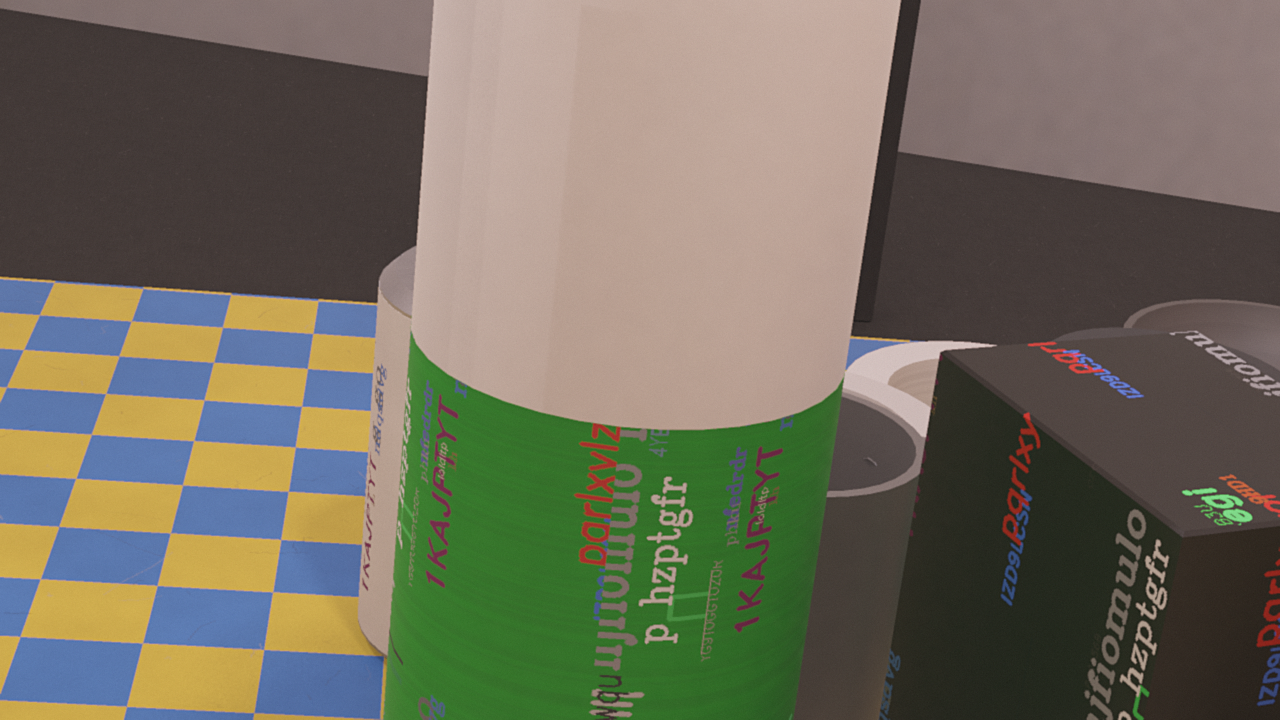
Estimate how far the point at (560, 637) lies from the point at (837, 459) in the physical scene. I need it in m. Just the number.
Answer:
0.2
What is the depth value of the point at (560, 637)? I need it in m. Just the number.
Answer:
0.4
Where along the depth axis is the point at (837, 459), counting from the camera? I need it in m. Just the number.
Answer:
0.6
I need to know: is the point at (819, 224) nearer the camera than the point at (63, 137) is? Reply YES or NO.
Answer:
YES
Can you tell me which is farther away, the point at (1264, 105) or the point at (901, 27)?
Answer:
point at (1264, 105)
